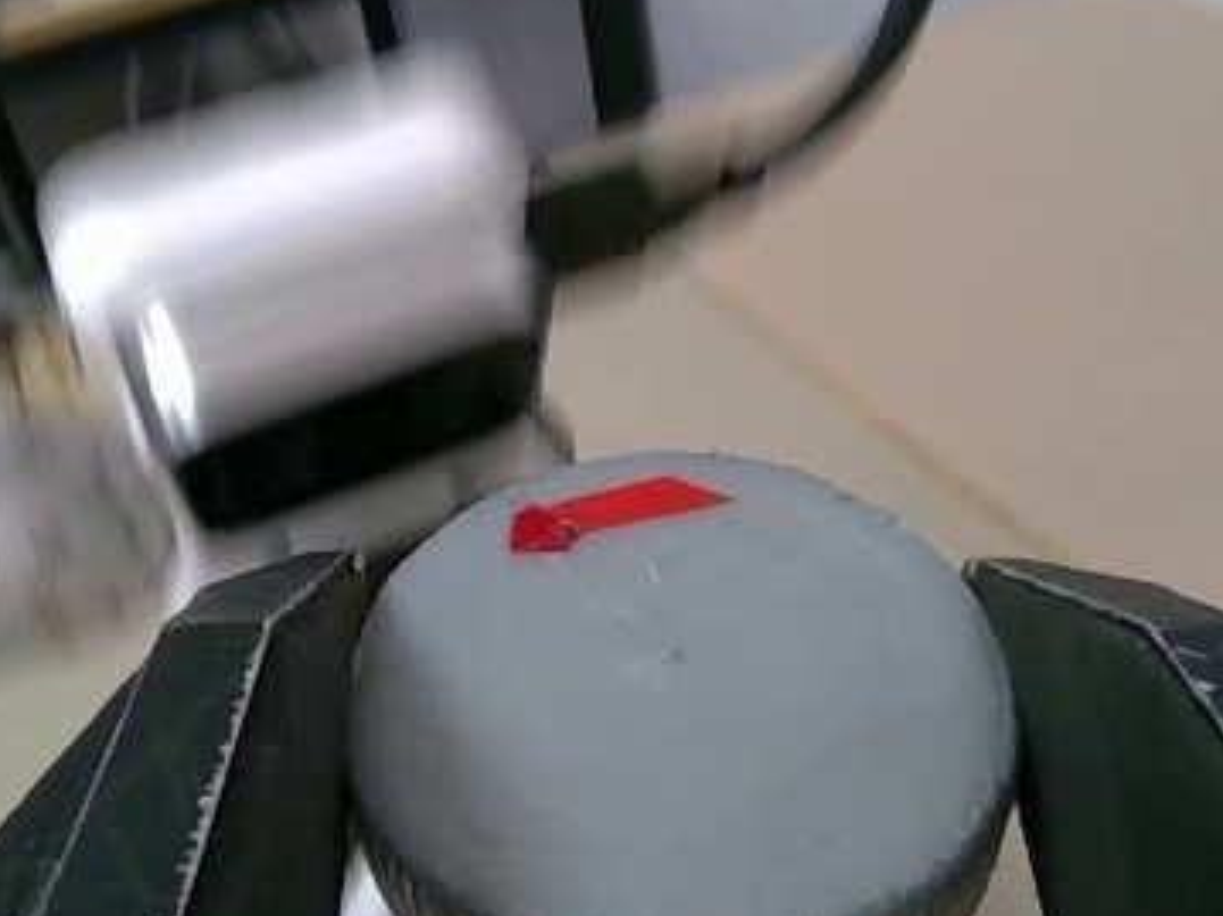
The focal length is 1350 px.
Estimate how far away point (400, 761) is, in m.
0.088
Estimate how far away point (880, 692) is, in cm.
8.9
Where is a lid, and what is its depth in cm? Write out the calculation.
Pixel: (676, 737)
Endpoints: (352, 754), (1013, 754)
Apparent size = 1013 - 352 = 661 px
Physical size ~ 4.2 cm
Depth = focal length * physical size / apparent size = 1350 * 4.2 / 661 = 8.6 cm
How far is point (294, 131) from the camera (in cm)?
13.5
